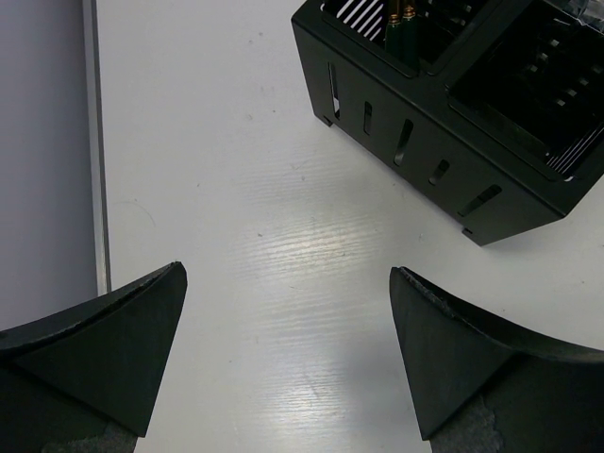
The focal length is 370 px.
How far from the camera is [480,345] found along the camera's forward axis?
7.5 cm

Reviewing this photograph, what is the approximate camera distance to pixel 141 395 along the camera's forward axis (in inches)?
4.35

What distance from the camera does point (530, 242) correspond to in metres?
0.30

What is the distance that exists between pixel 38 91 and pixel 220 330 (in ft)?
0.98

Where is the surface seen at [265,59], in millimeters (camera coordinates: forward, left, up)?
(365, 35, 168)

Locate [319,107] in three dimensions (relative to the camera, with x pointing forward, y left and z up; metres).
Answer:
(0.316, -0.016, 0.104)

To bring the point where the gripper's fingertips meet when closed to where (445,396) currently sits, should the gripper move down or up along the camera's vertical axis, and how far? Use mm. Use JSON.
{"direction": "down", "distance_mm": 25}

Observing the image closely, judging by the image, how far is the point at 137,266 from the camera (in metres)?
0.35

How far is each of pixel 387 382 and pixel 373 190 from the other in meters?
0.16

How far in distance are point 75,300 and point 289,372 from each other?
220 millimetres

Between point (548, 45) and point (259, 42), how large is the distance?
0.835 feet

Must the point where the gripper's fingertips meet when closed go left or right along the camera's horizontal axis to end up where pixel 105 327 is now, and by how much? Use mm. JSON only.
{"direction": "left", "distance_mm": 43}

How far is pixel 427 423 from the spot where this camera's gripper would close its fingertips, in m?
0.07

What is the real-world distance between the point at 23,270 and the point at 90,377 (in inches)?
11.74

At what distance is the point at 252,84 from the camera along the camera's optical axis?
1.192ft

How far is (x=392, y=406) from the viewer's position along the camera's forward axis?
301 millimetres

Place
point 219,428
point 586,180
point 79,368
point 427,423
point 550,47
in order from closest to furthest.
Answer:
point 79,368
point 427,423
point 586,180
point 550,47
point 219,428

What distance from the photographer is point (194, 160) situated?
0.36 metres

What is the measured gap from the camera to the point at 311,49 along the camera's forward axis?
0.769 feet

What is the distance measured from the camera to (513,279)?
0.30 m

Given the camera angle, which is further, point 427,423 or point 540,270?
point 540,270

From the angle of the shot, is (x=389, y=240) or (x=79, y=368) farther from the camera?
(x=389, y=240)

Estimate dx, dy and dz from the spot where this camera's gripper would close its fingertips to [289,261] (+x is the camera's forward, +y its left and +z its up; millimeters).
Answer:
(182, 4, -12)

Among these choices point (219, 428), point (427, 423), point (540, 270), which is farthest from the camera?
point (219, 428)

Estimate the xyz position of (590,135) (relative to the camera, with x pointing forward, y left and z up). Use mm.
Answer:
(219, -174, 56)

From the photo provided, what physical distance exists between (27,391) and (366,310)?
0.27 m
